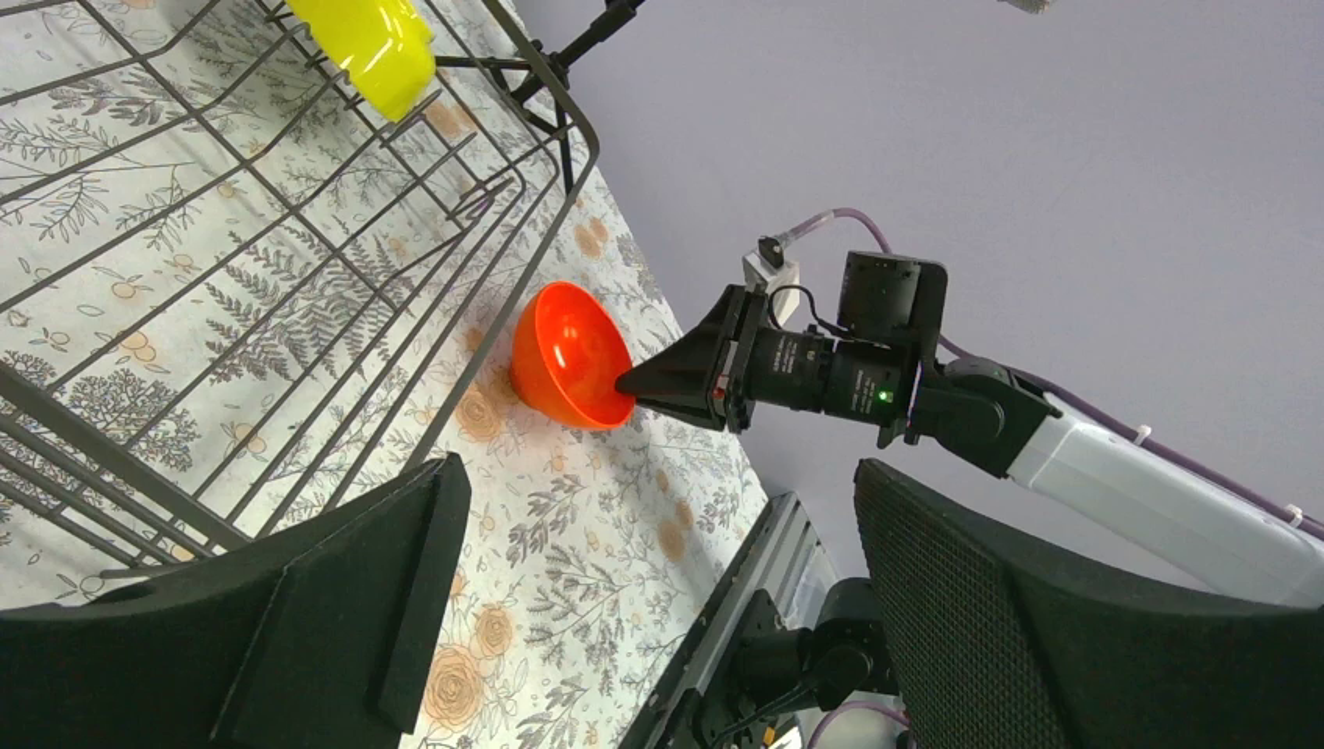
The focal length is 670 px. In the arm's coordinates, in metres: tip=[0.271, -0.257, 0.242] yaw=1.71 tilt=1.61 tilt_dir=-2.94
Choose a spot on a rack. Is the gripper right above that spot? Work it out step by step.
Rack: at (319, 234)
Going straight down, the gripper lands at: (167, 688)
Gap right in the image ≈ -0.042 m, after correcting for the viewing angle (in raw pixels, the point is right of the landing spot)
Gap up in the image ≈ 0.240 m
Image right, in the arm's axes = (cos(yaw), sin(yaw)) = (cos(1.71), sin(1.71)) = (-0.139, 0.990)
Image up, in the arm's axes = (-sin(yaw), cos(yaw)) = (-0.990, -0.139)
Move = gap right * image right + gap up * image up = -0.042 * (-0.139, 0.990) + 0.240 * (-0.990, -0.139) = (-0.232, -0.075) m
Target = tip + move = (0.271, -0.257) + (-0.232, -0.075) = (0.039, -0.332) m
Length of the move = sqrt((-0.232)^2 + (-0.075)^2) = 0.244 m
Lined up (within 0.02 m)? 0.244 >= 0.02, so no
